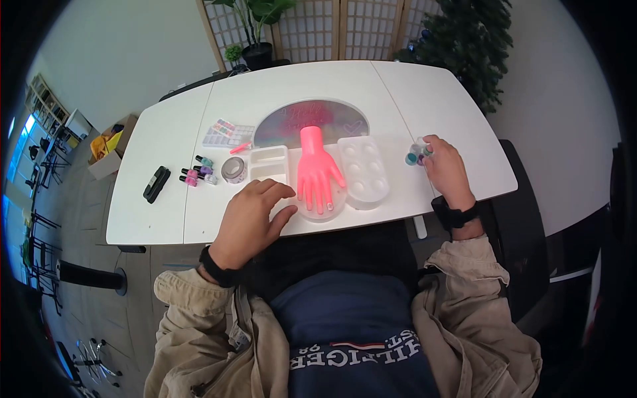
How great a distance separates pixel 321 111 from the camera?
14.29 inches

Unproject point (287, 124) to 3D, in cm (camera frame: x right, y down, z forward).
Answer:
(-5.5, -13.6, 37.9)

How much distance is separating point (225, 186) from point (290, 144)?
0.186 metres

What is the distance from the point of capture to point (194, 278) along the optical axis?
244 mm

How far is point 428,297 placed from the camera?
15.46 inches

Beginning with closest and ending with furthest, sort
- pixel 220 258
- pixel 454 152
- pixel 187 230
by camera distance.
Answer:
pixel 220 258, pixel 454 152, pixel 187 230

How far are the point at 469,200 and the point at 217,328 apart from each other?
501mm

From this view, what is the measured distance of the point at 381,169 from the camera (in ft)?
1.348

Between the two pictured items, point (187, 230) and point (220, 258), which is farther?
point (187, 230)

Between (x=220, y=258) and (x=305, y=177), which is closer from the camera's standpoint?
(x=220, y=258)

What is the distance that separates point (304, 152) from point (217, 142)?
27.7 centimetres

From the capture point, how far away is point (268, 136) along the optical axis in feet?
1.338

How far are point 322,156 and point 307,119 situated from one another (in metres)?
0.078

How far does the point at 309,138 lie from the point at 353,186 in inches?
5.19

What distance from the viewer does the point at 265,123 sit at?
1.205 feet

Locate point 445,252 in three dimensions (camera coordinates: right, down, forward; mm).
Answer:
(255, 114, 330)

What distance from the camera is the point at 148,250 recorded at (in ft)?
3.676

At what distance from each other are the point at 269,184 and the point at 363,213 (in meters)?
0.208

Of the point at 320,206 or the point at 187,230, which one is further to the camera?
the point at 187,230

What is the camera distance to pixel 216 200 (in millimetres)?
441

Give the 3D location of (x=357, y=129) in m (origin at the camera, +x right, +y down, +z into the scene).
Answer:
(0.090, -0.138, 0.415)

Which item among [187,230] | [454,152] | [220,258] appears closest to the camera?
[220,258]

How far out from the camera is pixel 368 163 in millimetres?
417
